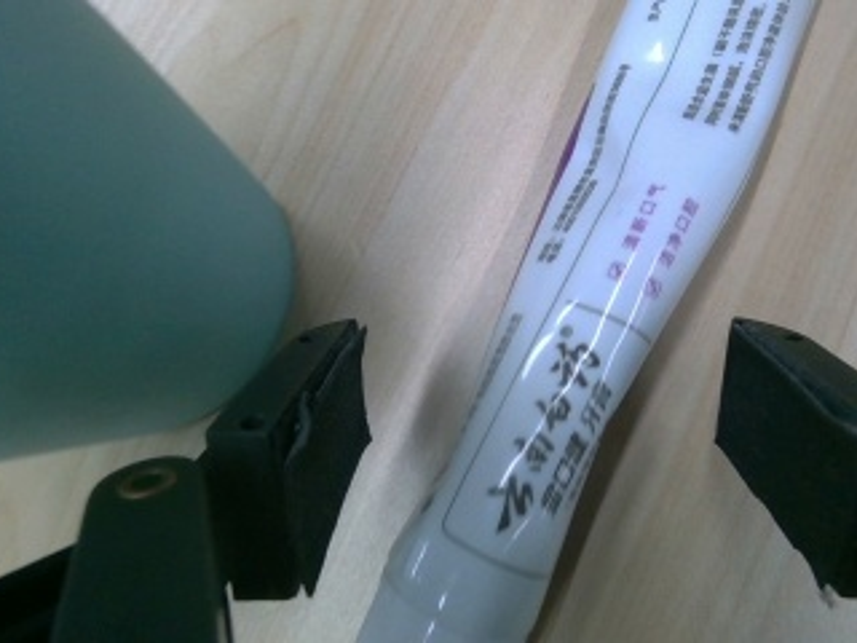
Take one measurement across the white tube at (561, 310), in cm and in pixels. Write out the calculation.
Actual size ≈ 2.8 cm
Edge pixels: (512, 290), (650, 349)
Size in pixels = √((650 - 512)² + (349 - 290)²) = 150 px
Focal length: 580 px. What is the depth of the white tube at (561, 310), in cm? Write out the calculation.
Distance = focal length × actual size / size in pixels = 580 × 2.8 / 150 = 10.8 cm
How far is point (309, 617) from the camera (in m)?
0.128
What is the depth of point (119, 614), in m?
0.047
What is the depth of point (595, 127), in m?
0.120
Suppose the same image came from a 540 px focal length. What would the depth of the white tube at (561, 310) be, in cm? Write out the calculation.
Distance = focal length × actual size / size in pixels = 540 × 2.8 / 150 = 10.1 cm
